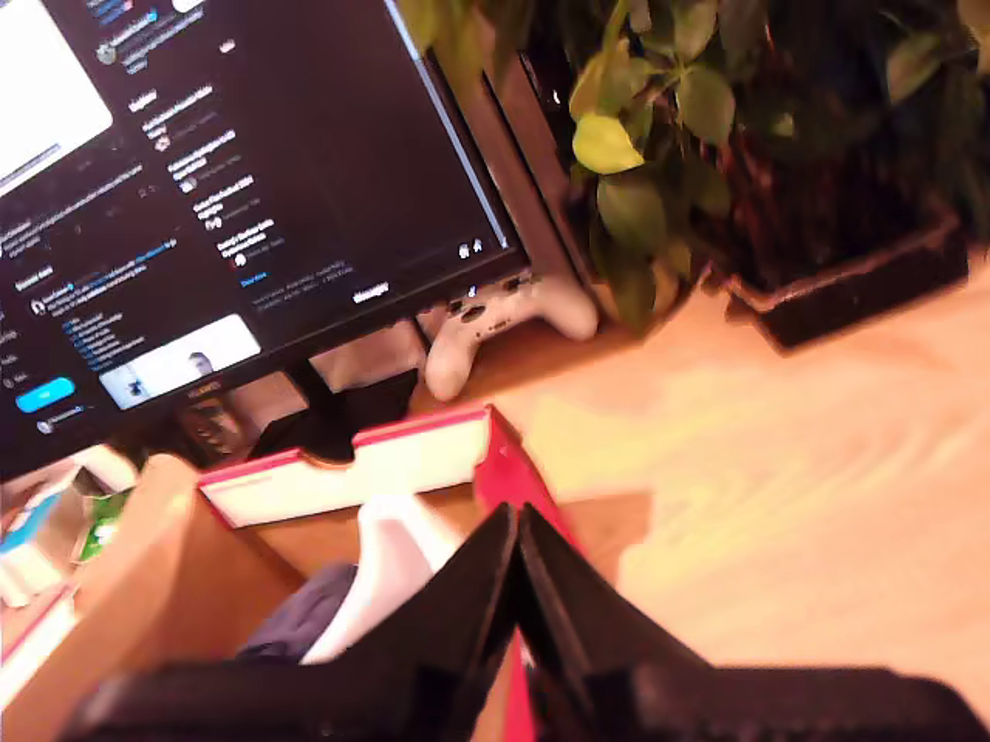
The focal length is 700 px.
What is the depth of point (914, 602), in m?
0.277
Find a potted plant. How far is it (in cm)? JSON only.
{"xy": [792, 146], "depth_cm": 40.1}
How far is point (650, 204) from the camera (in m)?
0.419
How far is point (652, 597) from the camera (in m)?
0.339
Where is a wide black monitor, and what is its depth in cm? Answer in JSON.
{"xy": [245, 184], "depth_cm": 46.7}
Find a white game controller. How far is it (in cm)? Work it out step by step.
Position in the image: (520, 300)
Edges: (428, 361), (584, 293)
Size in the image = sqrt((584 - 428)**2 + (361 - 293)**2) = 170 px
Actual size ~ 14.5 cm
Depth = focal length * actual size / size in the image = 700 * 14.5 / 170 = 59.7 cm
